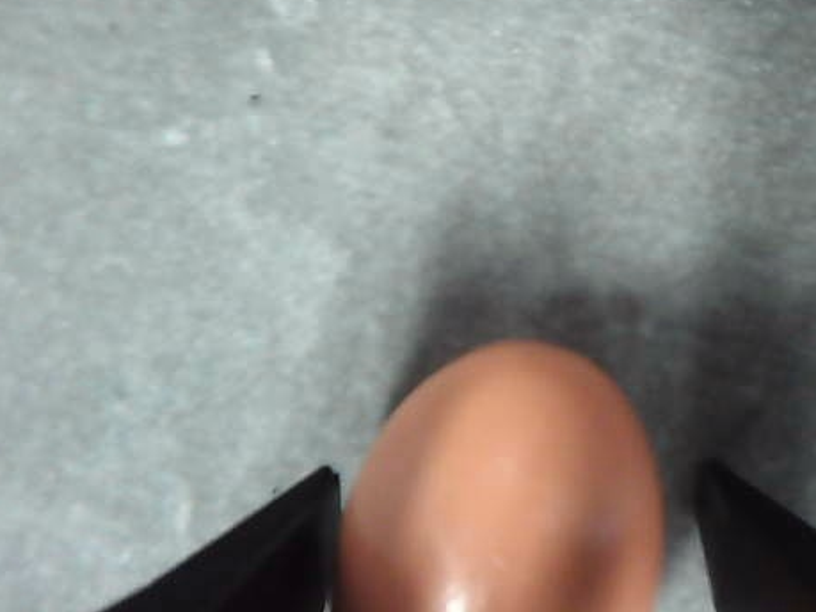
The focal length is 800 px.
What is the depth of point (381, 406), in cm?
13.3
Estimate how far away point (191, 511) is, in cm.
13.9
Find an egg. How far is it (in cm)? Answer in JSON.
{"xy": [500, 545], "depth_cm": 9.1}
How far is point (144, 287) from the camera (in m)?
0.140
